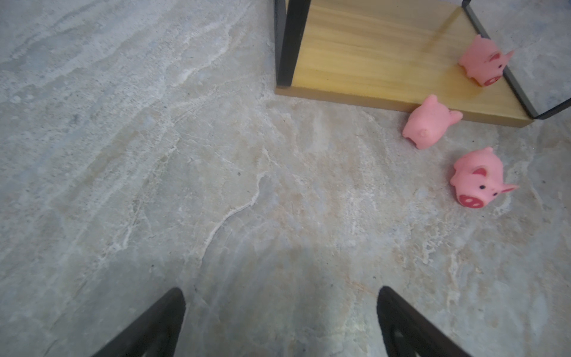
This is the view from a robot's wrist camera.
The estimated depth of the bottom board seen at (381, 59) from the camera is 212 mm.
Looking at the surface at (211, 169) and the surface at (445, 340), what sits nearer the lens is the surface at (445, 340).
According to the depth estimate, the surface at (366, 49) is 214 mm from the camera.
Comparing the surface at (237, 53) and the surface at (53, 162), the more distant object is the surface at (237, 53).
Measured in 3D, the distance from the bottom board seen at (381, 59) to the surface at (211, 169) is 204 mm.
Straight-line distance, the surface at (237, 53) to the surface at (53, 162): 162 mm.
